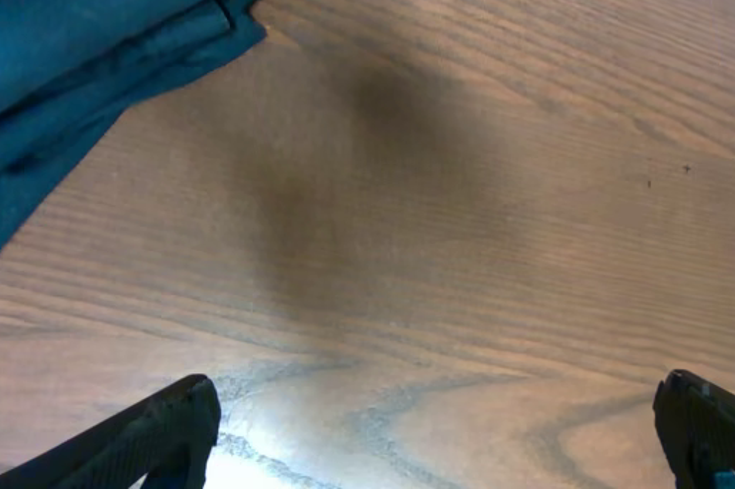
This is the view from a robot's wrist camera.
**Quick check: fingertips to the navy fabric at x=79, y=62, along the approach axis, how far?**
About 0.149 metres.

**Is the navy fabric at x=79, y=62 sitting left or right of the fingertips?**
Left.

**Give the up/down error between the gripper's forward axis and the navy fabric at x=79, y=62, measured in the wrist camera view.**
Up by 0.050 metres.

